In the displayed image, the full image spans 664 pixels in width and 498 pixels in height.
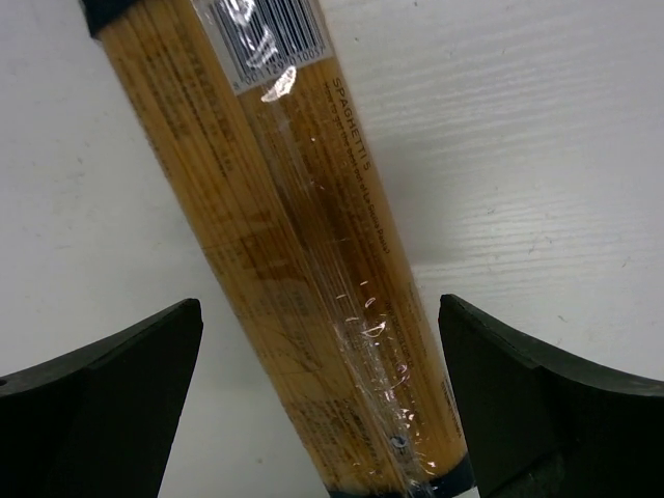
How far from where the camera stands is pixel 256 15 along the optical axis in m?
0.12

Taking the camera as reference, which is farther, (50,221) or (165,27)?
(50,221)

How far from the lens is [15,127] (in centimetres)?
17.6

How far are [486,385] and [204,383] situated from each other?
0.17m

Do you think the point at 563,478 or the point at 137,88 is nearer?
the point at 563,478

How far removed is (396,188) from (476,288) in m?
0.06

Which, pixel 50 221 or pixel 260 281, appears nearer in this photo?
pixel 260 281

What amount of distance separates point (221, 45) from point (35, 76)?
3.82 inches

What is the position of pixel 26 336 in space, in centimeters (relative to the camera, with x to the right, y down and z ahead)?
(-16.9, 4.6, 22.2)

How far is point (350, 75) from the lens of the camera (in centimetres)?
15.6

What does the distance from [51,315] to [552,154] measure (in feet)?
0.83

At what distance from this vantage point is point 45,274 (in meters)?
0.20

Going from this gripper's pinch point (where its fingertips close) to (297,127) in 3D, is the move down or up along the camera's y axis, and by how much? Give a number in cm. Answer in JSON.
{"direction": "up", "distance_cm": 6.1}

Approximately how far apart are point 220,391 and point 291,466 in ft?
0.22

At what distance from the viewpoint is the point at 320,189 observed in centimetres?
14.3

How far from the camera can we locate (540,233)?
0.17 m

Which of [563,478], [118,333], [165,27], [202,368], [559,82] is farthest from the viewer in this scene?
[202,368]

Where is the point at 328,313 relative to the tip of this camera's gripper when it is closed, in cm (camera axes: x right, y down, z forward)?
(0.3, 0.5, 1.1)

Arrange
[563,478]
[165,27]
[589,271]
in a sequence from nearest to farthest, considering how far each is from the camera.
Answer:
[563,478] < [165,27] < [589,271]

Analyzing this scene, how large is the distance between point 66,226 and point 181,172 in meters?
0.08

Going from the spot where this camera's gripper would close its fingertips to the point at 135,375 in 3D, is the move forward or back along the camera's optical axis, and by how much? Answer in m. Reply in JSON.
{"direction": "back", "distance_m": 0.051}

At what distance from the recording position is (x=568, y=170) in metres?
0.16

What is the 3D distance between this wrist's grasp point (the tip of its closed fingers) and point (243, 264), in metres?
0.04

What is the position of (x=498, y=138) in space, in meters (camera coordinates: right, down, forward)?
(0.065, -0.045, 0.160)

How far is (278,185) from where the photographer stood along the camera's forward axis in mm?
142

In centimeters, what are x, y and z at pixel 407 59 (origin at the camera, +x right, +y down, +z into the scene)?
(2.7, -7.2, 15.2)

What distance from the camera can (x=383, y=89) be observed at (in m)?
0.16
